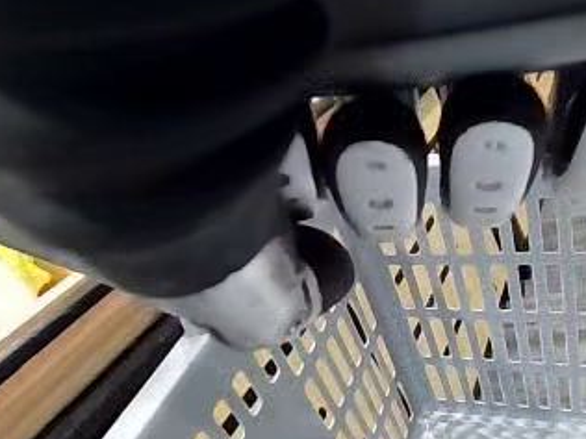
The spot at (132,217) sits 66 mm from the camera.
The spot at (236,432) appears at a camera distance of 228 mm.
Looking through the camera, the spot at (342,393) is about 303 mm away.
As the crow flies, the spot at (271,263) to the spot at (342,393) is 235 mm.
